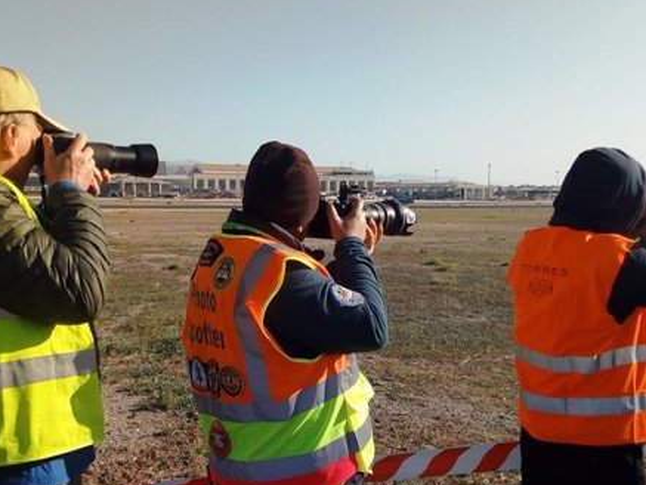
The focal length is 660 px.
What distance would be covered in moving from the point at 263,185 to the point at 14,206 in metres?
0.76

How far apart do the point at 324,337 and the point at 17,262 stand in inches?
34.9

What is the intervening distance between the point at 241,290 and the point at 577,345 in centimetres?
160

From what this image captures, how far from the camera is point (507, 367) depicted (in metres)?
9.08

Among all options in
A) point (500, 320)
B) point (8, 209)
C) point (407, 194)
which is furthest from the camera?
point (500, 320)

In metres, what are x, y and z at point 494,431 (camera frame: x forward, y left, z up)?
(6.57, -1.73, -1.90)

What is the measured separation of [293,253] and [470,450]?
6.77 feet

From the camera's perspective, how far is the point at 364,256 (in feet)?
7.47

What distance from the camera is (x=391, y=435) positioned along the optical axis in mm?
6361

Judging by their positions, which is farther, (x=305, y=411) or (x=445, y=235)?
(x=445, y=235)

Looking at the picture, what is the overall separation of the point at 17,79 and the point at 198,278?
85cm

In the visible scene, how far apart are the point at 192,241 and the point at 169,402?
23.7 metres

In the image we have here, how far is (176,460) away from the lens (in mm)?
5671

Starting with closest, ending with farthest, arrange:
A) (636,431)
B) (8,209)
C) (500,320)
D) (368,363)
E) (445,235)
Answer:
(8,209), (636,431), (368,363), (500,320), (445,235)

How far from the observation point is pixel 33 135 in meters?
2.12

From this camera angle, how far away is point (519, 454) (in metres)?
3.62

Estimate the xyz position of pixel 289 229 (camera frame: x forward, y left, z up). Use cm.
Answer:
(225, 12, 4)

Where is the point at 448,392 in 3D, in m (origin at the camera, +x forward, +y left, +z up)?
(7.83, -1.51, -1.81)

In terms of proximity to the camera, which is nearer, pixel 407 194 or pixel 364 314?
pixel 364 314

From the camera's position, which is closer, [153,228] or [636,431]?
[636,431]

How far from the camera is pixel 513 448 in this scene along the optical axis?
3.63m

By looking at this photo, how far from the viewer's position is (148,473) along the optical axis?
540 centimetres

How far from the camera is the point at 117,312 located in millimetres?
12692
